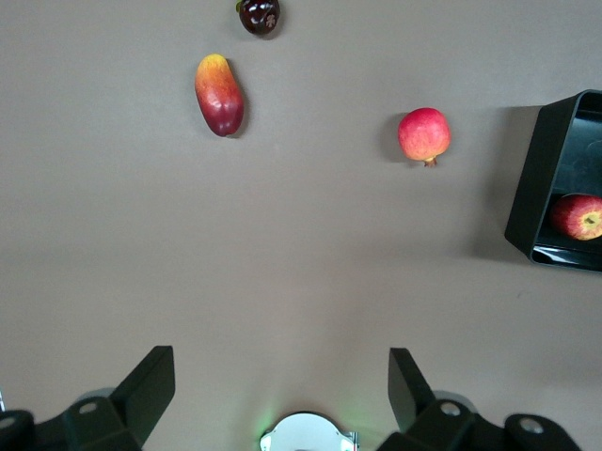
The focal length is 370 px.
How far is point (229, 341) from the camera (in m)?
0.71
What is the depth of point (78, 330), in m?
0.72
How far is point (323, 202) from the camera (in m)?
0.63
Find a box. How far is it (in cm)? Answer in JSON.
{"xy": [565, 140], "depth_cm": 48.5}
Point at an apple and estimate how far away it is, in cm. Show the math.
Location: (576, 215)
Edge pixels: (575, 194), (575, 239)
Apparent size = 239 - 194 = 45 px
True size ~ 6.9 cm
Depth = focal length * true size / apparent size = 370 * 6.9 / 45 = 56.7 cm
